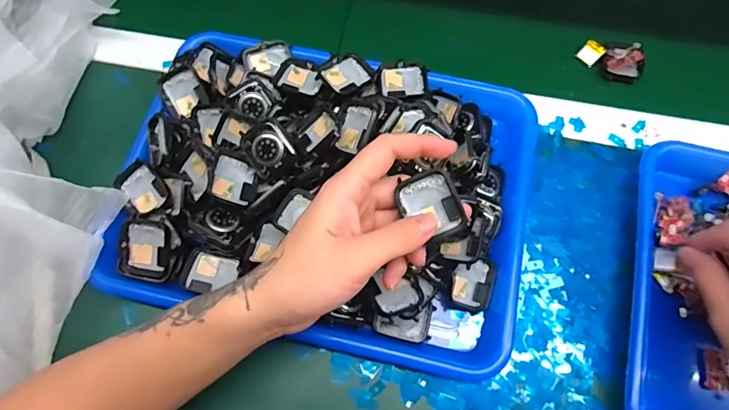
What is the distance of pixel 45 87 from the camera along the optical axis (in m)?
0.383

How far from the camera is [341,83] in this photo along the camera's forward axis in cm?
37.3

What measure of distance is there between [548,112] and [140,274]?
1.255 ft

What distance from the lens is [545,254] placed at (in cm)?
36.3

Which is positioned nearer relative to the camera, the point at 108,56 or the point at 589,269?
the point at 589,269

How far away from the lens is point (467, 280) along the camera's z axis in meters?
0.348

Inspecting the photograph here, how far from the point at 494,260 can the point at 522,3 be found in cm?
97.5

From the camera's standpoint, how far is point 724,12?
0.928m

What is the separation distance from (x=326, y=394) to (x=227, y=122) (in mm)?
229

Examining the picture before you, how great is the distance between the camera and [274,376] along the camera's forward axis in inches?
13.08

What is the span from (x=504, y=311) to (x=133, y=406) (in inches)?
10.20

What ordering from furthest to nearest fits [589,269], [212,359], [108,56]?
[108,56]
[589,269]
[212,359]

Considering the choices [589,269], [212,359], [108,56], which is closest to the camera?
[212,359]

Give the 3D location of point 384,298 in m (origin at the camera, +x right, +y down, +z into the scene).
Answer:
(0.014, 0.067, 0.313)

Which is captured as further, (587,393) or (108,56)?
(108,56)

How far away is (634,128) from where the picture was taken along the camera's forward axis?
0.408 m

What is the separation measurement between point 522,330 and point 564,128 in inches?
7.56

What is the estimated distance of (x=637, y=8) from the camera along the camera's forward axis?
3.323 feet

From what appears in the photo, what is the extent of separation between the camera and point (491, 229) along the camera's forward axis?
35.3 centimetres

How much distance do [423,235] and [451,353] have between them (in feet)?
0.407

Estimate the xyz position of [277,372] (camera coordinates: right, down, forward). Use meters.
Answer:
(-0.066, 0.128, 0.333)

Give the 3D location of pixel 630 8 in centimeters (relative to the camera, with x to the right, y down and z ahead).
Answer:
(62.4, -46.1, 102.3)
